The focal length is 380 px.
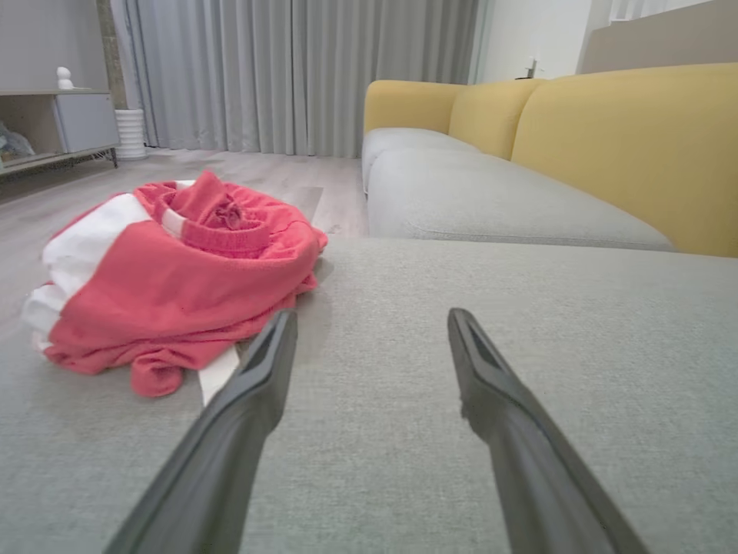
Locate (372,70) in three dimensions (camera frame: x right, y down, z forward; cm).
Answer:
(3.5, -186.1, 343.6)

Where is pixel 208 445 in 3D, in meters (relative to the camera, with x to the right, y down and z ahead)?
(-0.028, 0.030, 0.064)

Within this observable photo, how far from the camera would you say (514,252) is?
0.46 meters

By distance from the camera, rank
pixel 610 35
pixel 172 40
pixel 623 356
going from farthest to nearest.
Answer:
pixel 172 40, pixel 610 35, pixel 623 356

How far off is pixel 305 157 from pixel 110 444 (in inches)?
141.71

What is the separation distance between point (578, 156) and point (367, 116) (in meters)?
1.98

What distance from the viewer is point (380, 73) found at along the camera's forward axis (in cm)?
345.0

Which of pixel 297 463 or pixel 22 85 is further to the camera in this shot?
pixel 22 85

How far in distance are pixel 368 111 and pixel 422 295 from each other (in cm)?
275.6

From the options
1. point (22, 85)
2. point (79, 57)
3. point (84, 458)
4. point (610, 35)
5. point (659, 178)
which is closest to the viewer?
point (84, 458)

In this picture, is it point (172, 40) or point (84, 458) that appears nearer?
point (84, 458)

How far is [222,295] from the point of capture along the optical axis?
235 millimetres

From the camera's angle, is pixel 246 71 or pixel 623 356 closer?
pixel 623 356

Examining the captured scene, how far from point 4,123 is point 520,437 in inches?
118.24

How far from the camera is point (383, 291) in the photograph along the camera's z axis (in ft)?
1.12

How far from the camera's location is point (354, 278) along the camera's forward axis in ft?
1.19

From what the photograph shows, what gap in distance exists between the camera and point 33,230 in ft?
4.96

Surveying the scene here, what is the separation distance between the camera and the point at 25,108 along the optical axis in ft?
6.68

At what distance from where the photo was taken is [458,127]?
2511 mm

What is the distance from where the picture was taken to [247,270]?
0.24 m

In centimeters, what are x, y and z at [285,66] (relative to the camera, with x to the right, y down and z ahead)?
(-73.8, -187.1, 338.9)

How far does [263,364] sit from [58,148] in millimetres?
2805

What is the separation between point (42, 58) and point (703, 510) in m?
3.40
